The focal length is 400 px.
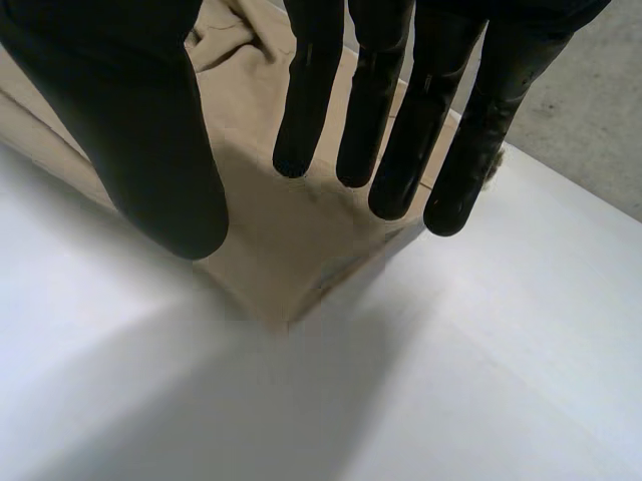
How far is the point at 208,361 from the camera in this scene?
14.5cm

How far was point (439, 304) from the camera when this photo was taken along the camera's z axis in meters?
0.224

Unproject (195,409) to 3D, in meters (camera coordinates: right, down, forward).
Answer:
(-0.040, 0.057, 0.129)

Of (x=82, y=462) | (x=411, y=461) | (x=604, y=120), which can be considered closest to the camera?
(x=82, y=462)

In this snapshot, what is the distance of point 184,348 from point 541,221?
1.240 ft

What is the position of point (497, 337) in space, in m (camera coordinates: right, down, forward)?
(0.100, 0.056, 0.220)

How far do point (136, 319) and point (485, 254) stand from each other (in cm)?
24.1

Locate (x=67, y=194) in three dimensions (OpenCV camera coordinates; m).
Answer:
(-0.114, -0.019, 0.179)

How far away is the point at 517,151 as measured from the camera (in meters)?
0.633

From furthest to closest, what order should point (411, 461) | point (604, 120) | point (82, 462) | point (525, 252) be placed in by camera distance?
point (604, 120), point (525, 252), point (411, 461), point (82, 462)

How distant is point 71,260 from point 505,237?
30.9 cm

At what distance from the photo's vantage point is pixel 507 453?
0.162m

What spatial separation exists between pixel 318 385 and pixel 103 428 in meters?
0.074

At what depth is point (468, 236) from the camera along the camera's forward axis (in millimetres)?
305

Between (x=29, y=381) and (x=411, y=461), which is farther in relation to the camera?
(x=411, y=461)

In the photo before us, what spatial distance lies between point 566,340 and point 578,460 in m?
0.087

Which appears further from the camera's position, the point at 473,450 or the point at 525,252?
the point at 525,252

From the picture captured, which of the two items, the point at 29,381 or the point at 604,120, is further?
the point at 604,120

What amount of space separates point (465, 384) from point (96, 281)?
16.7cm

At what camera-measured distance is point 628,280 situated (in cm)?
36.5

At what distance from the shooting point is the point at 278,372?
15.2 cm

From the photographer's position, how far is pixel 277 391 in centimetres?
14.6

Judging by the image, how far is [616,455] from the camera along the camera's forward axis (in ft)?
0.608
